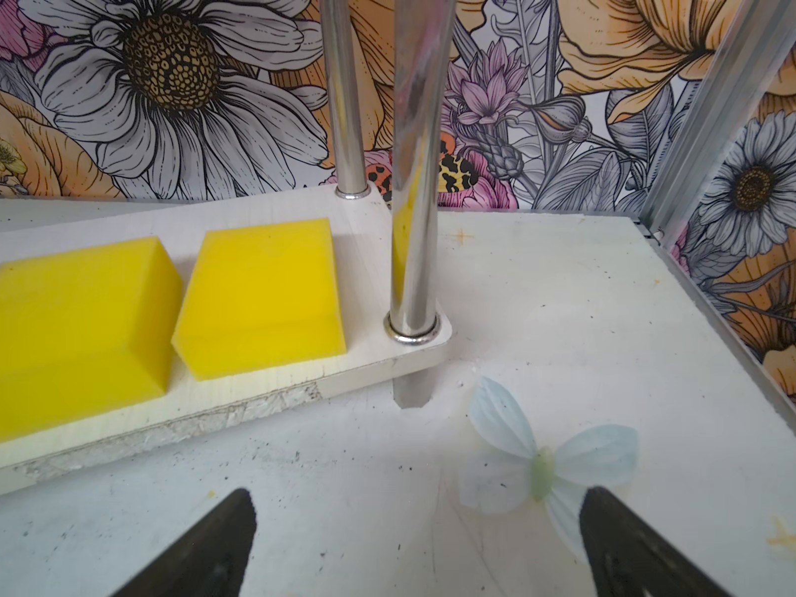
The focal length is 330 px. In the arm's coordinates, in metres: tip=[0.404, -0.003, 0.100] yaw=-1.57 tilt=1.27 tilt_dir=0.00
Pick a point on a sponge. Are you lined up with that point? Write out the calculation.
Sponge: pixel (60, 349)
Going straight down, the gripper lands at: (415, 582)
Offset right in the image ≈ -0.140 m
Offset up in the image ≈ 0.055 m
Image right, in the arm's axes = (cos(yaw), sin(yaw)) = (cos(-1.57), sin(-1.57)) = (0.001, -1.000)
Image up, in the arm's axes = (-sin(yaw), cos(yaw)) = (1.000, 0.001)
Move = offset right · image right + offset up · image up = -0.140 · (0.001, -1.000) + 0.055 · (1.000, 0.001) = (0.055, 0.140) m
Target = tip + move = (0.404, -0.003) + (0.055, 0.140) = (0.459, 0.137) m
Length of the move = √(0.055² + 0.140²) = 0.150 m
Lined up (within 0.02 m)? 0.150 ≥ 0.02, so no
